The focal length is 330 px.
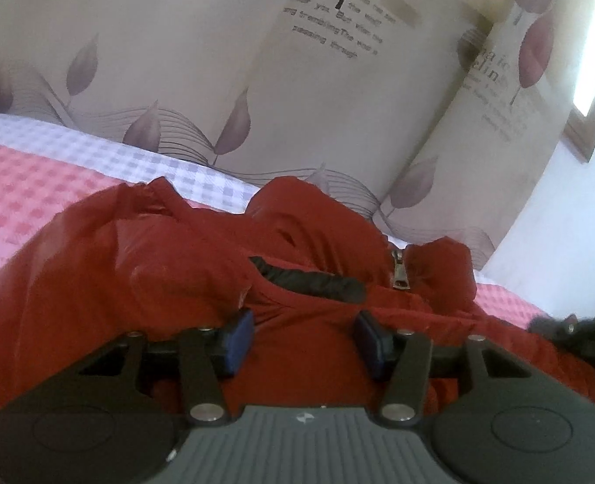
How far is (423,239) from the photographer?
48.2cm

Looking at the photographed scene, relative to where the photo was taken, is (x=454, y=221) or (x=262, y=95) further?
(x=454, y=221)

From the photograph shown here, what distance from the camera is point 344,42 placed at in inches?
12.61

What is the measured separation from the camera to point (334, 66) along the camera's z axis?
1.120 ft

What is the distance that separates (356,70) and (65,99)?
1.359 feet

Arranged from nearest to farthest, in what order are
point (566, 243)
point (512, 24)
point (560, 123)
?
point (512, 24) → point (560, 123) → point (566, 243)

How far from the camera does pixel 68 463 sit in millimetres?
38

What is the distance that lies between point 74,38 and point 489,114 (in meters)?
0.59

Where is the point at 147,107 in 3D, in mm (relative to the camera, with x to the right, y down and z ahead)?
(-204, -181, 385)

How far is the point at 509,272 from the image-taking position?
0.55 meters

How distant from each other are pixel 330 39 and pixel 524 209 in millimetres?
445

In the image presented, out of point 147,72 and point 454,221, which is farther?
point 454,221

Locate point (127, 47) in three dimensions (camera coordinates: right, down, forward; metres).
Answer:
(-0.231, -0.260, 0.340)

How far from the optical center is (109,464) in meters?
0.04

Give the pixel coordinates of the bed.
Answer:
[11, 176]

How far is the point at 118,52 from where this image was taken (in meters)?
0.34

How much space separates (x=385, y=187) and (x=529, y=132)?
25.5 cm

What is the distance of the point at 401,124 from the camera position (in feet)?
1.31
